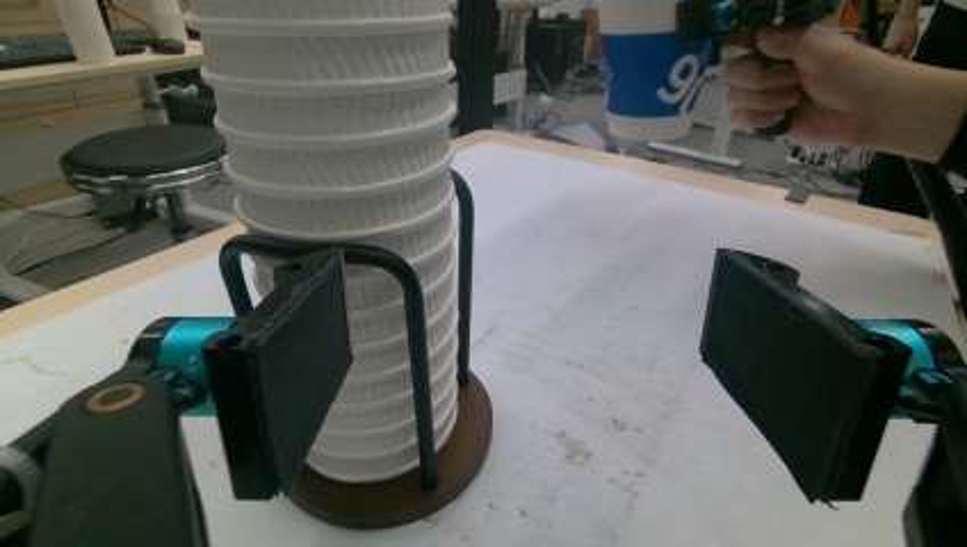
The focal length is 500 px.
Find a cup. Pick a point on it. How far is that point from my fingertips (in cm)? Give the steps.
Where the fingertips would meet: at (526, 305), depth: about 11.4 cm
Cup: at (655, 62), depth: about 30.9 cm
Ahead = object depth - fingertip depth = 30.9 - 11.4 = 19.5 cm
Right of the fingertips: about 9.8 cm
Down from the fingertips: about -14.0 cm
Straight-line distance = sqrt(ahead^2 + right^2 + down^2) = sqrt(19.5^2 + 9.8^2 + (-14.0)^2) = 25.9 cm
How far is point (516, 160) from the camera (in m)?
0.626
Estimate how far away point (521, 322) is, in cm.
33.3
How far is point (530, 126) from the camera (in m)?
3.092
